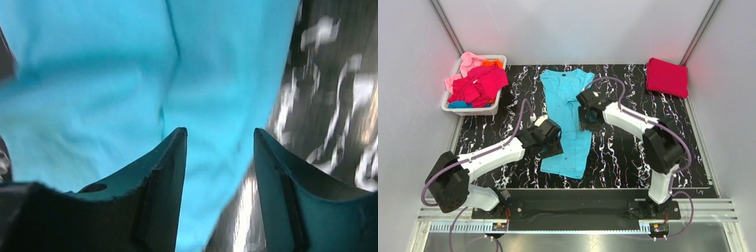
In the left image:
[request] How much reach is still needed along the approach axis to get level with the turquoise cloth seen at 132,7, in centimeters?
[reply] 7.4 centimeters
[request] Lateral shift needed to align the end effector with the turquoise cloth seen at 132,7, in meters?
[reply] Left: 0.053 meters
